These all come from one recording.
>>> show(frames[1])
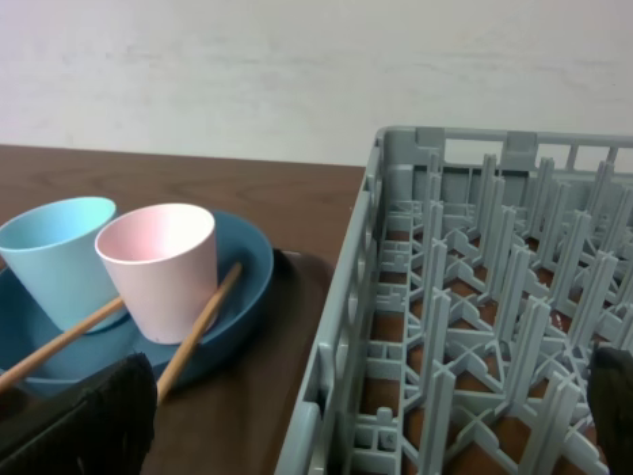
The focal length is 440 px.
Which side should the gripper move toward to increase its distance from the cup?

Right

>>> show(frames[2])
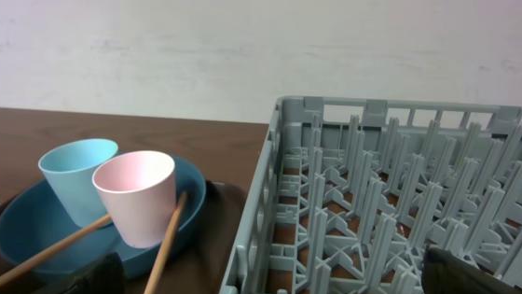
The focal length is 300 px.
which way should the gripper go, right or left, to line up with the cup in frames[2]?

Left

